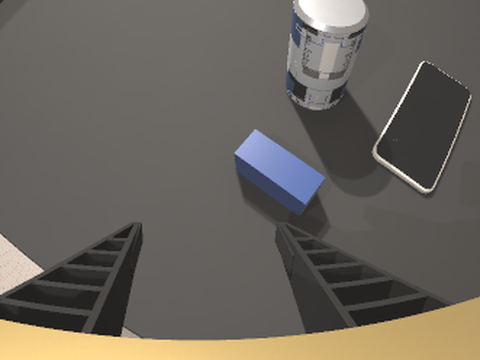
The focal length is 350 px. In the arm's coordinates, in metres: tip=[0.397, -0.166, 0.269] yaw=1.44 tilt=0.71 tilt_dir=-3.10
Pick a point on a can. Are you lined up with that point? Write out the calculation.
Can: pixel (324, 44)
Spot straight below the gripper: (230, 271)
Error right in the image ≈ 0.089 m
Error up in the image ≈ 0.159 m
Image right, in the arm's axes = (cos(yaw), sin(yaw)) = (cos(1.44), sin(1.44)) = (0.130, 0.991)
Image up, in the arm's axes = (-sin(yaw), cos(yaw)) = (-0.991, 0.130)
Move = error right × image right + error up × image up = 0.089 × (0.130, 0.991) + 0.159 × (-0.991, 0.130) = (-0.146, 0.109) m
Target = tip + move = (0.397, -0.166) + (-0.146, 0.109) = (0.251, -0.057) m
Distance to move = √((-0.146)² + 0.109²) = 0.182 m
Lined up (within 0.02 m)? 0.182 ≥ 0.02, so no
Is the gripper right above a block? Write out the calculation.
Block: pixel (277, 172)
Spot straight below the gripper: (230, 271)
Error right in the image ≈ 0.044 m
Error up in the image ≈ 0.076 m
Image right, in the arm's axes = (cos(yaw), sin(yaw)) = (cos(1.44), sin(1.44)) = (0.130, 0.991)
Image up, in the arm's axes = (-sin(yaw), cos(yaw)) = (-0.991, 0.130)
Move = error right × image right + error up × image up = 0.044 × (0.130, 0.991) + 0.076 × (-0.991, 0.130) = (-0.070, 0.053) m
Target = tip + move = (0.397, -0.166) + (-0.070, 0.053) = (0.327, -0.113) m
Distance to move = √((-0.070)² + 0.053²) = 0.088 m
Lined up (within 0.02 m)? 0.088 ≥ 0.02, so no
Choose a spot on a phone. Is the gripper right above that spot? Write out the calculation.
Phone: pixel (424, 128)
Spot straight below the gripper: (230, 271)
Error right in the image ≈ 0.215 m
Error up in the image ≈ 0.126 m
Image right, in the arm's axes = (cos(yaw), sin(yaw)) = (cos(1.44), sin(1.44)) = (0.130, 0.991)
Image up, in the arm's axes = (-sin(yaw), cos(yaw)) = (-0.991, 0.130)
Move = error right × image right + error up × image up = 0.215 × (0.130, 0.991) + 0.126 × (-0.991, 0.130) = (-0.097, 0.229) m
Target = tip + move = (0.397, -0.166) + (-0.097, 0.229) = (0.300, 0.063) m
Distance to move = √((-0.097)² + 0.229²) = 0.249 m
Lined up (within 0.02 m)? 0.249 ≥ 0.02, so no
